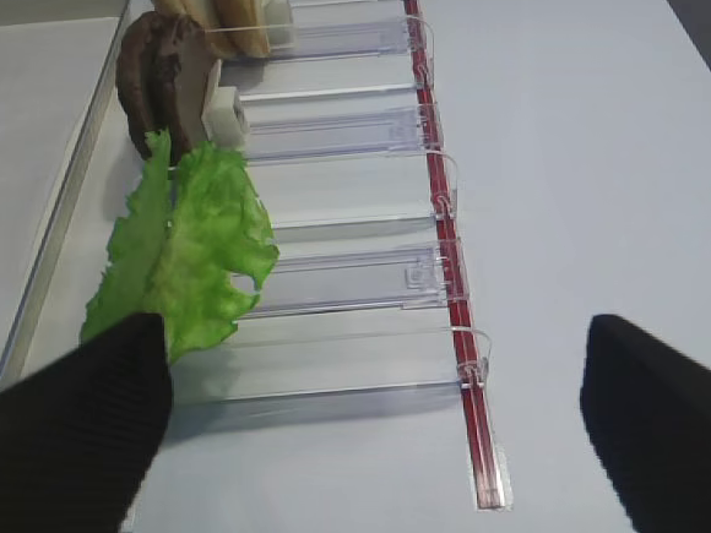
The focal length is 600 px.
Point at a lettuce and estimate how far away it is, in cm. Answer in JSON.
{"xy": [174, 256], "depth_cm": 27.3}
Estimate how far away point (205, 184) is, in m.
0.273
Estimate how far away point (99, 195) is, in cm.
38.2
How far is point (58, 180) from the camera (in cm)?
38.7
